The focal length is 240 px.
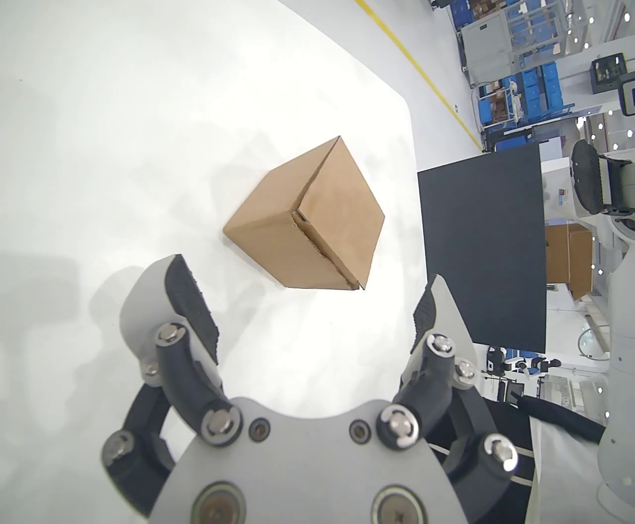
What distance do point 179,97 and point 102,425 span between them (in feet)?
0.716

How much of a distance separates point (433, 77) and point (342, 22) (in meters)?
2.088

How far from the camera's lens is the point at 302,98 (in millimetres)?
254

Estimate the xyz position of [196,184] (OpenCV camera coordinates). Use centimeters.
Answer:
(-8.3, -5.9, 17.2)

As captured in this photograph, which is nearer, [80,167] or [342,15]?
[80,167]

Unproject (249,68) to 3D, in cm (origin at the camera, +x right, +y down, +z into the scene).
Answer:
(-5.5, -17.9, 20.7)

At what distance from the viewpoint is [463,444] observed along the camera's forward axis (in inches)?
2.65

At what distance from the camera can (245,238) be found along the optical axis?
175 mm

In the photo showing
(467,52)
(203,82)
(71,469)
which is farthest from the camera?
(467,52)

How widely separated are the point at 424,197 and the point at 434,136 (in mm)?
2458

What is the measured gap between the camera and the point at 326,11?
1349 millimetres

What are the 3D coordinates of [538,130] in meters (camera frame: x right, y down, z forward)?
(5.140, -3.037, 4.888)

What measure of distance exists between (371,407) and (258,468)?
0.031 meters

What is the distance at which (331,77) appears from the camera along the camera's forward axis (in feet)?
0.957

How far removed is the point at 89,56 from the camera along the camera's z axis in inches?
4.94

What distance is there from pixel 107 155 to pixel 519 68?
22.835ft

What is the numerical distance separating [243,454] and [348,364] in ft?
0.871

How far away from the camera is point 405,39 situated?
88.27 inches

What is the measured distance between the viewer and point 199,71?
6.88 inches

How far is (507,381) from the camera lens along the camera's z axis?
500.0 centimetres

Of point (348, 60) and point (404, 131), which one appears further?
point (404, 131)

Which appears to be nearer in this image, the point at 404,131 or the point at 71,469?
the point at 71,469

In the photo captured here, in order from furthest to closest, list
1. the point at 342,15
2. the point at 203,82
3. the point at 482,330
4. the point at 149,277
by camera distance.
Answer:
the point at 342,15 > the point at 482,330 > the point at 203,82 > the point at 149,277
